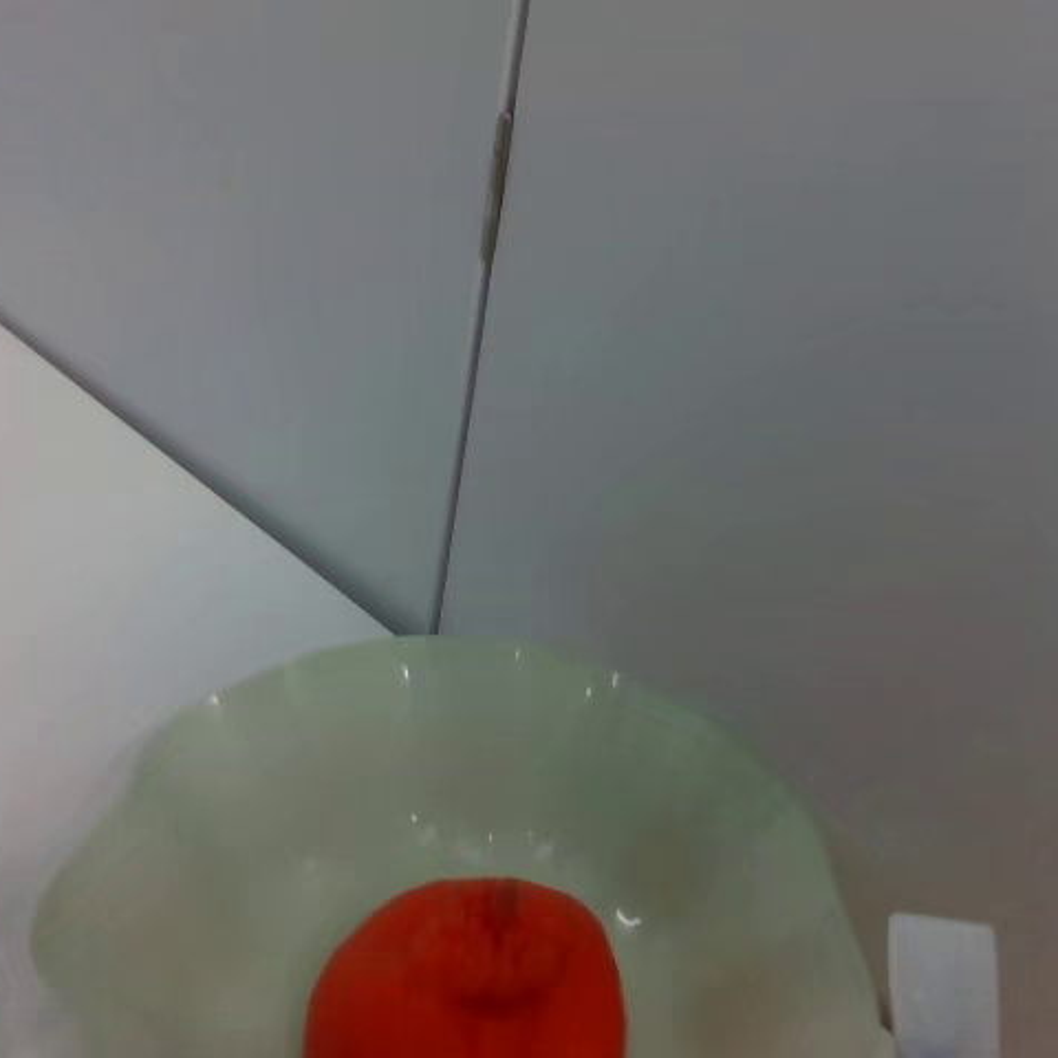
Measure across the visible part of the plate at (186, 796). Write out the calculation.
True size: about 20.8 cm
Edge pixels: (80, 847), (823, 847)
Size in pixels = 823 - 80 = 743 px
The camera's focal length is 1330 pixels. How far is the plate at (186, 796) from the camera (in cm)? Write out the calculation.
Depth = focal length * true size / size in pixels = 1330 * 20.8 / 743 = 37.2 cm
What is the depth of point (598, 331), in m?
0.406
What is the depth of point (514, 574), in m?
0.475
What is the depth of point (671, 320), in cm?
38.6
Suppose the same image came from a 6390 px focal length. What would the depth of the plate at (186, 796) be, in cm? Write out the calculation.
Depth = focal length * true size / size in pixels = 6390 * 20.8 / 743 = 178.9 cm
